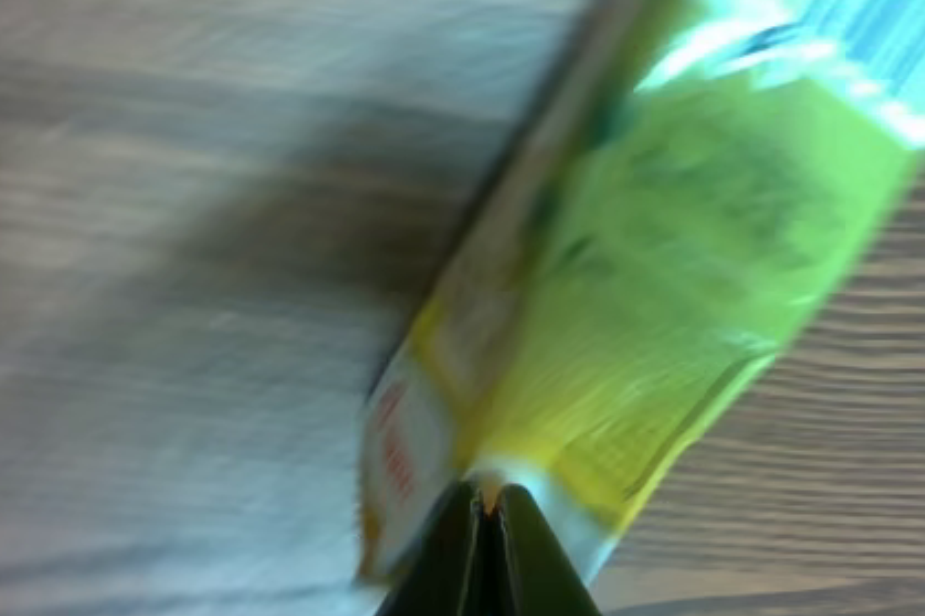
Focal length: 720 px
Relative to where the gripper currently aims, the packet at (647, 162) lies 0.9 inches to the right and 1.6 inches up.
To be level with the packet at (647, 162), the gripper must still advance 1.1 inches.
